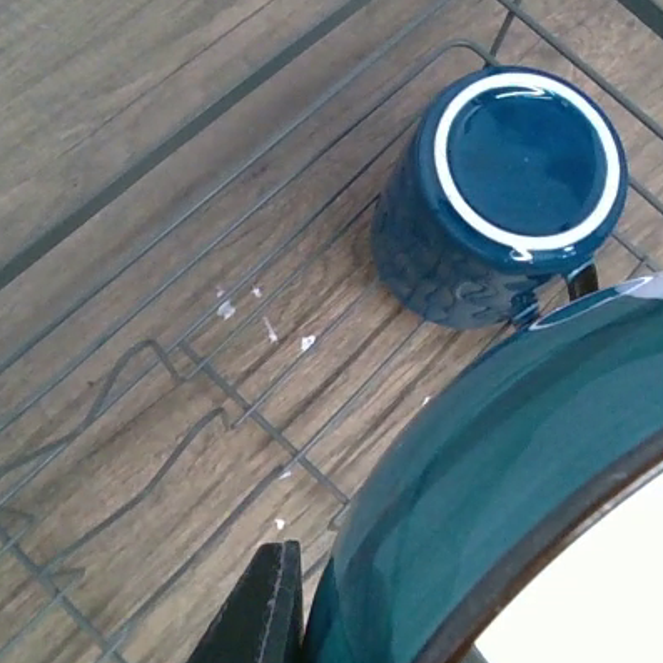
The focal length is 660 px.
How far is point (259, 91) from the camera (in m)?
0.357
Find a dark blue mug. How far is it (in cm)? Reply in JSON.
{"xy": [503, 196], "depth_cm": 23.5}
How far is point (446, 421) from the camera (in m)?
0.071
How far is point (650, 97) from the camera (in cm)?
38.2
